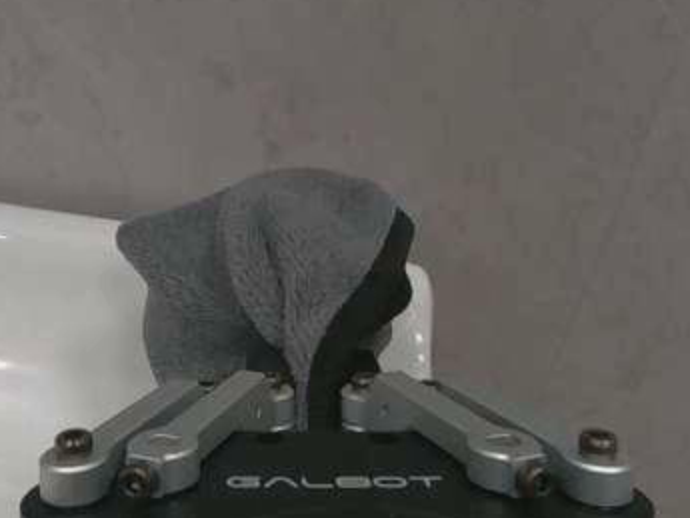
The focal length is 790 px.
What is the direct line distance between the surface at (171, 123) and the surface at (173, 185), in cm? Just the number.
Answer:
2.8
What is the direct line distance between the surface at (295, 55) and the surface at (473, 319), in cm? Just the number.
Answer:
15.6
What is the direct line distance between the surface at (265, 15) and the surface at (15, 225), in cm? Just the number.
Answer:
13.0
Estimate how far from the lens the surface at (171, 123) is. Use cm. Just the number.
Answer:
31.0
